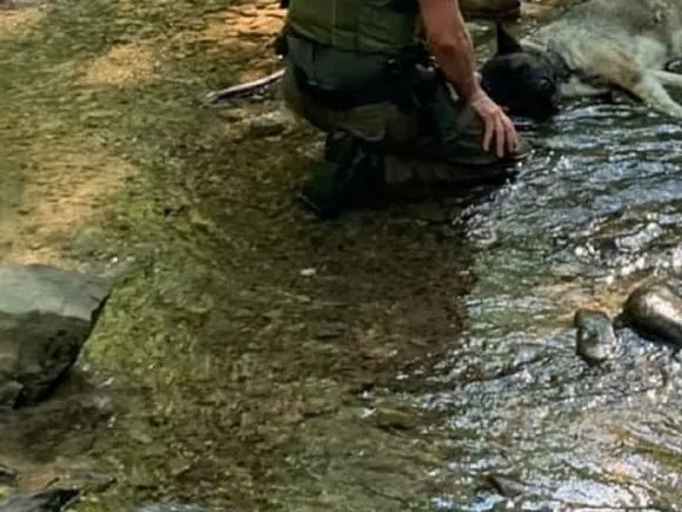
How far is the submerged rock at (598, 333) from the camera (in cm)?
499.6
